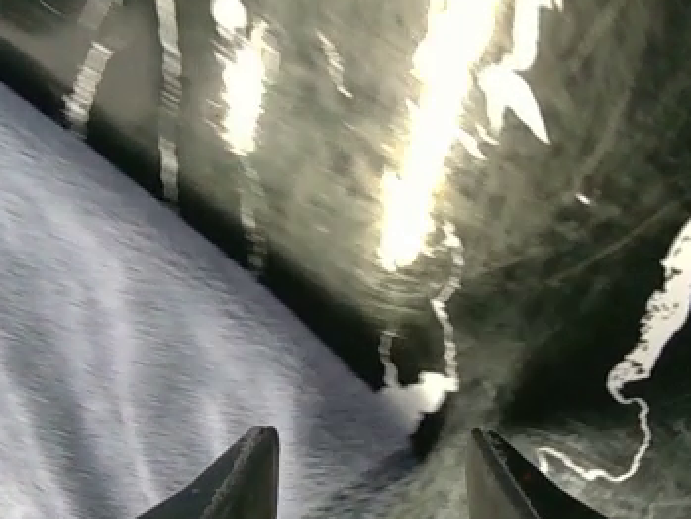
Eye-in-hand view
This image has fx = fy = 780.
How far is the spot at x=656, y=12 from me, looking through this camera?
4.2 inches
Estimate the distance from the camera to the spot at x=193, y=284.
6.9 inches
Need depth of the spot at x=523, y=100 from the camera.
4.8 inches
